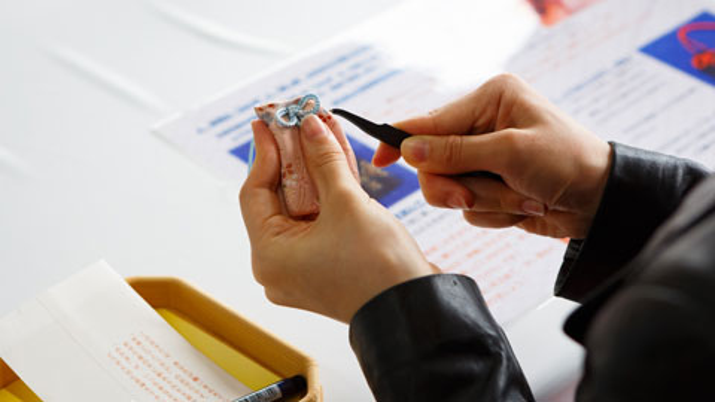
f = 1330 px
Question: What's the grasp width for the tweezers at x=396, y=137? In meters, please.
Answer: 0.010 metres

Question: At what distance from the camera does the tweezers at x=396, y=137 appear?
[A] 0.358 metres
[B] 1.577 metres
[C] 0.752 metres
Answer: C

